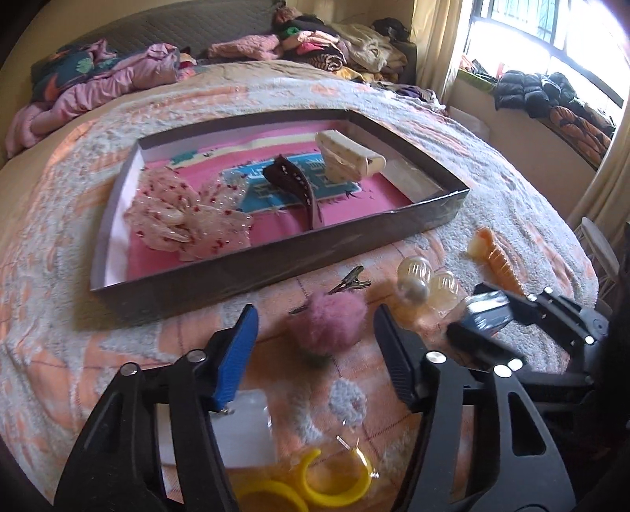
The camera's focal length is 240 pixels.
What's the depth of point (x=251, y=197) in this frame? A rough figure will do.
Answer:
20 centimeters
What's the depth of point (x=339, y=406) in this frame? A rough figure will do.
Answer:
11 centimeters
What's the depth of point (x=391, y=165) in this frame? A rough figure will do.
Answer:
24 centimeters
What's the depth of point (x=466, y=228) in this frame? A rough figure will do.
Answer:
21 centimeters
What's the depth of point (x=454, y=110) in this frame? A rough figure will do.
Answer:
127 centimeters
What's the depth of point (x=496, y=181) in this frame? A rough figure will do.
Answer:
32 centimeters
